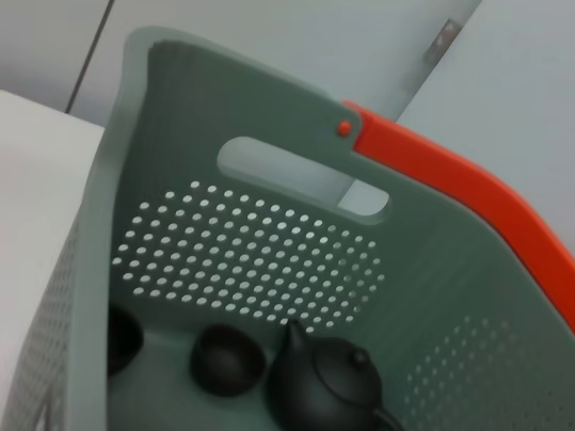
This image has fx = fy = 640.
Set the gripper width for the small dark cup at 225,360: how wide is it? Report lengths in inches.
Maybe 1.8 inches.
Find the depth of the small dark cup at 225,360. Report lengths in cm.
About 41.3 centimeters from the camera.
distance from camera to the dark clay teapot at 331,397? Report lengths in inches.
15.8 inches or so.
